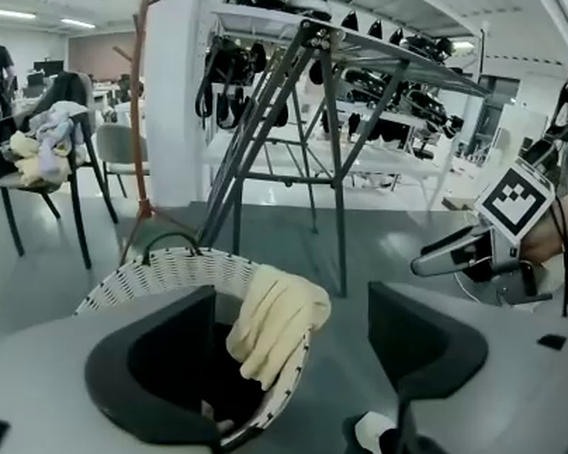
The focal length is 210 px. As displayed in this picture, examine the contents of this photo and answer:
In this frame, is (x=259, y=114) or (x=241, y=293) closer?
(x=259, y=114)

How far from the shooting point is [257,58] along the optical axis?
1315 millimetres

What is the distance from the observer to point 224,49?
31.14 inches

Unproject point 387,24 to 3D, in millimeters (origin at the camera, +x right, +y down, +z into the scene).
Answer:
(949, -1794, 1242)

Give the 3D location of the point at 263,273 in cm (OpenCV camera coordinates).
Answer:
(-4.4, 10.0, 46.3)

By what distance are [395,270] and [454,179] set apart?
367.6 cm

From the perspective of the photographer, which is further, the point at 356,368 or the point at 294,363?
the point at 356,368

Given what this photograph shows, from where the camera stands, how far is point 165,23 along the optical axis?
2.058 feet

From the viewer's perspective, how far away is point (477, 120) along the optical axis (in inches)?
138.18

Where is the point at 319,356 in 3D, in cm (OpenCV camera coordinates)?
(12.0, 46.2, 71.8)

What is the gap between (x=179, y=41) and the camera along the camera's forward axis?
697 mm

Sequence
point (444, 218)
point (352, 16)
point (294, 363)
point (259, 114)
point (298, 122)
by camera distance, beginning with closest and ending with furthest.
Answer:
point (294, 363)
point (259, 114)
point (298, 122)
point (352, 16)
point (444, 218)

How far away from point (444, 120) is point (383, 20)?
1047 mm

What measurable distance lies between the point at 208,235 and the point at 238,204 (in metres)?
0.127

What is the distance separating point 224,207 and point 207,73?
77.9 cm

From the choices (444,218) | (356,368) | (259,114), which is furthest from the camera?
(444,218)

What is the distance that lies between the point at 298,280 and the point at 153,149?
1078 mm

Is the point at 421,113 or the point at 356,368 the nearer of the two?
the point at 356,368

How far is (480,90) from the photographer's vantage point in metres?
0.423

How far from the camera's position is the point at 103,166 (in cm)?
125.5

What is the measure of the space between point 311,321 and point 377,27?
2178mm

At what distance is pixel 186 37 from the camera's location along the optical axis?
69.0 centimetres

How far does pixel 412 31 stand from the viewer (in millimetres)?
1230
